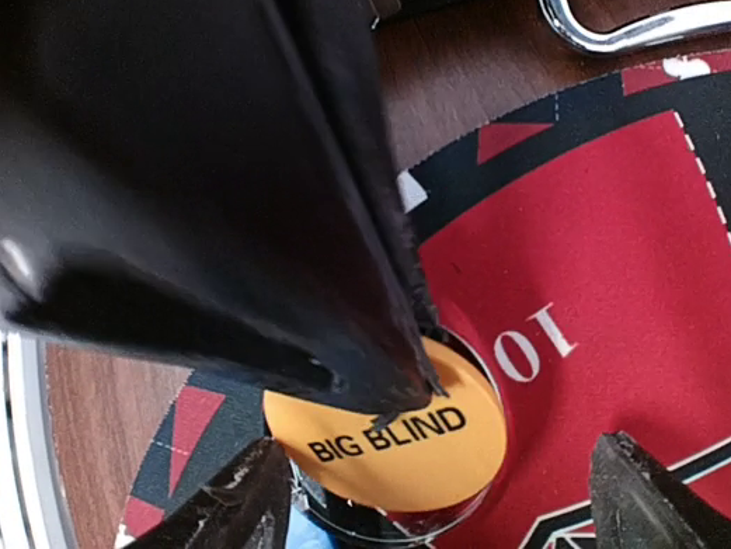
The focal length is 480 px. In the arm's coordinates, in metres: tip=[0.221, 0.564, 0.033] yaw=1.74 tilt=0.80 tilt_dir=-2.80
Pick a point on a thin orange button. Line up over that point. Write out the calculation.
Thin orange button: at (439, 454)
Going straight down, the gripper lands at: (437, 464)
Error right in the picture ≈ 0.003 m
Error up in the picture ≈ 0.005 m
Picture right, in the arm's axes = (cos(yaw), sin(yaw)) = (cos(1.74), sin(1.74)) = (-0.168, 0.986)
Picture up, in the arm's axes = (-sin(yaw), cos(yaw)) = (-0.986, -0.168)
Move = error right × picture right + error up × picture up = 0.003 × (-0.168, 0.986) + 0.005 × (-0.986, -0.168) = (-0.005, 0.002) m
New position = tip + move = (0.221, 0.564) + (-0.005, 0.002) = (0.216, 0.566) m
Distance to move = √((-0.005)² + 0.002²) = 0.005 m
Lined up already (within 0.02 m)? 0.005 < 0.02, so yes
